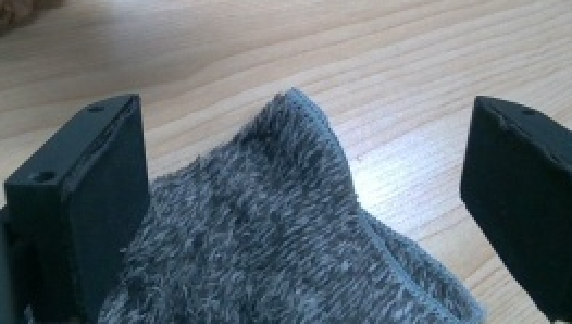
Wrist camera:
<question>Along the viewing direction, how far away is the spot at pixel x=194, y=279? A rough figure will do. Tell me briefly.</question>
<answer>16 centimetres or so.</answer>
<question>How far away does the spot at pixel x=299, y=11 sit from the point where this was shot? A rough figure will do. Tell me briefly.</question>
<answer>I'd say 26 centimetres.</answer>
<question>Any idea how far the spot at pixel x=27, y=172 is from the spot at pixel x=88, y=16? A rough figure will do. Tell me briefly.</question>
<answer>Somewhere around 18 centimetres.</answer>
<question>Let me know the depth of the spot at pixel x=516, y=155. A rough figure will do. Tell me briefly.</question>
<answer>9 centimetres from the camera.</answer>
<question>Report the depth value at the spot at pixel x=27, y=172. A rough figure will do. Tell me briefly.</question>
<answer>Roughly 7 centimetres from the viewpoint.</answer>
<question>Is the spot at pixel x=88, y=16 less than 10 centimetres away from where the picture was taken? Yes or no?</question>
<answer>no</answer>
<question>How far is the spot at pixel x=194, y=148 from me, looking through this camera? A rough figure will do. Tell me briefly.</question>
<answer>Roughly 20 centimetres from the viewpoint.</answer>
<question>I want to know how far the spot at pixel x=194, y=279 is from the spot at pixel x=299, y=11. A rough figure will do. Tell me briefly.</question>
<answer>Roughly 17 centimetres in a straight line.</answer>
